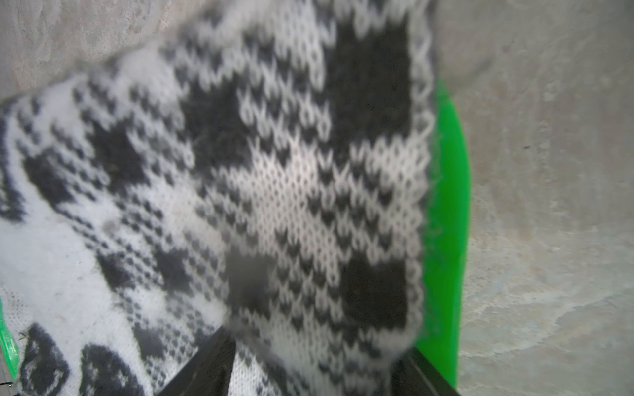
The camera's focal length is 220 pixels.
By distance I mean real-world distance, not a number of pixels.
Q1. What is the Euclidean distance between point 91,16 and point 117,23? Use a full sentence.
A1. The straight-line distance between point 91,16 and point 117,23 is 0.041 m.

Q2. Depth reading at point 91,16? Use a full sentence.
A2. The picture puts point 91,16 at a depth of 0.241 m.

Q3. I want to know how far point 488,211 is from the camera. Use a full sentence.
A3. Point 488,211 is at a depth of 0.147 m.

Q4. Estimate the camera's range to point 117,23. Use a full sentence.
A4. The camera's distance to point 117,23 comes out to 0.231 m.

